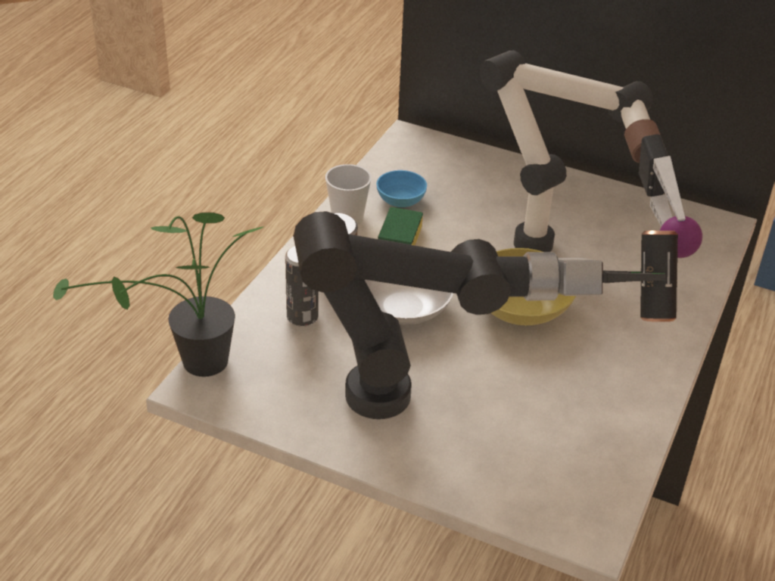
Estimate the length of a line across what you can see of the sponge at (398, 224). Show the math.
True size ≈ 6.7 cm
Edges: (384, 222), (420, 229)
Size in the image = √((420 − 384)² + (229 − 222)²) = 37 px
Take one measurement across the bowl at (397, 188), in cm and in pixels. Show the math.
True size ≈ 9.3 cm
Edges: (377, 188), (426, 188)
Size in the image = 426 − 377 = 49 px
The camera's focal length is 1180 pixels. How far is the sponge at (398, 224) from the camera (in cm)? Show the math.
Distance = focal length × true size / size in the image = 1180 × 6.7 / 37 = 213.7 cm
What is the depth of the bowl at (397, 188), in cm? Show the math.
Distance = focal length × true size / size in the image = 1180 × 9.3 / 49 = 224.0 cm
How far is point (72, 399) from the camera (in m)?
2.99
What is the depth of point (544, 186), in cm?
200.6
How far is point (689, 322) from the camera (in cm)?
198.7
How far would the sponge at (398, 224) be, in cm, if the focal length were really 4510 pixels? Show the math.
Distance = focal length × true size / size in the image = 4510 × 6.7 / 37 = 816.7 cm
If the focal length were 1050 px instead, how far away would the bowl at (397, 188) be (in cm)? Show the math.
Distance = focal length × true size / size in the image = 1050 × 9.3 / 49 = 199.3 cm
